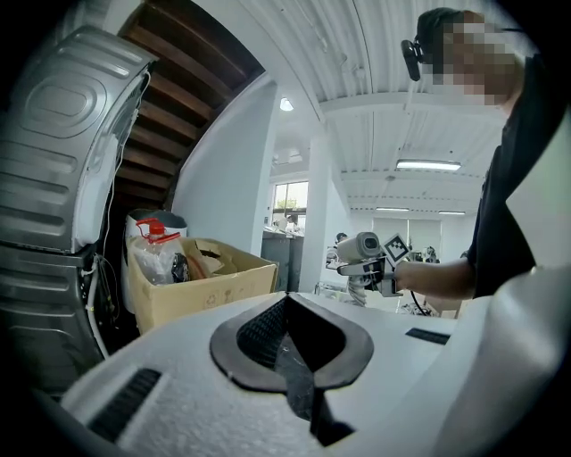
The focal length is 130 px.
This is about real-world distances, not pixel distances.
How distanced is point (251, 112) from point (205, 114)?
0.501 metres

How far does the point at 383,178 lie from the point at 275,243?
9.635 feet

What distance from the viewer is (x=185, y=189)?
4.904 feet

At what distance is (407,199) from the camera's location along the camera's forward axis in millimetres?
3614

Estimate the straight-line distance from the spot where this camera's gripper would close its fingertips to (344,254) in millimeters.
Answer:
297

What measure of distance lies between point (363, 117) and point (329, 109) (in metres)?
0.575

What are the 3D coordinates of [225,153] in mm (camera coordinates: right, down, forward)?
(-548, -669, 1088)

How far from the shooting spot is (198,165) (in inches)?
54.07

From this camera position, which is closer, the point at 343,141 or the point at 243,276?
the point at 243,276

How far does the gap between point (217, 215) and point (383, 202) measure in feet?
16.623

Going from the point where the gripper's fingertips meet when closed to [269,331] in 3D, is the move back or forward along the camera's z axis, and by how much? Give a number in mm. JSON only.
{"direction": "back", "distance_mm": 27}

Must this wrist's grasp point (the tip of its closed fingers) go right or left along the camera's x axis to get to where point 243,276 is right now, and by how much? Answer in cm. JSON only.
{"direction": "left", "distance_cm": 15.7}

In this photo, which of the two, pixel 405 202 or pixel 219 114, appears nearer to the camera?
pixel 219 114

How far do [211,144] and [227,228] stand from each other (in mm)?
1097

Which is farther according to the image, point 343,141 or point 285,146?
point 285,146

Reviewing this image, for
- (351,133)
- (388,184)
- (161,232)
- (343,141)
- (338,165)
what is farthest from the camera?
(388,184)

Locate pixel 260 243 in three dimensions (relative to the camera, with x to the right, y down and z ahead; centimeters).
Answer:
(-16.1, 11.3, 85.6)

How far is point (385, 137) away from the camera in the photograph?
1.595m

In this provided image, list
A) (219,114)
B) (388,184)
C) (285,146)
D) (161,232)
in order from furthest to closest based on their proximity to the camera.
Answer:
(388,184) → (285,146) → (219,114) → (161,232)

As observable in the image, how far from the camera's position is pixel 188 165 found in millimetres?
1576

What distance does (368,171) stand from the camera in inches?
106.19

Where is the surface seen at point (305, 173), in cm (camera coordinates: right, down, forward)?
(54.0, -137.5, 337.8)

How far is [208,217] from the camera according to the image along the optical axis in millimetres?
1081

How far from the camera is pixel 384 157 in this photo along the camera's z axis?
206.3cm

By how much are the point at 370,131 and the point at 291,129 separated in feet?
4.064

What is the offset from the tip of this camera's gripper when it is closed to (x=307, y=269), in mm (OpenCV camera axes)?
(249, 446, 1384)

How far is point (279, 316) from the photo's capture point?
94mm
